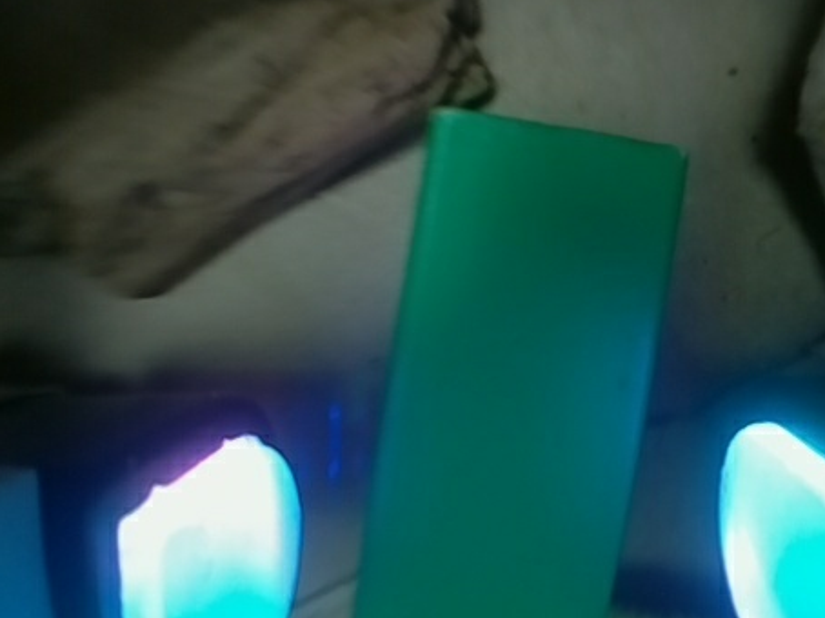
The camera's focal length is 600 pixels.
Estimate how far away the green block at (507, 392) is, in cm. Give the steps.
Real size ≈ 2.9 cm
Opposite edges: (390, 372), (644, 417)
Apparent size = √((644 − 390)² + (417 − 372)²) = 258 px
Depth = focal length × real size / apparent size = 600 × 2.9 / 258 = 6.7 cm
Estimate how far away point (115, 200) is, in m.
0.071
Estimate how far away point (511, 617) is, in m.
0.068
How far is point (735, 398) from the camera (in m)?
0.079
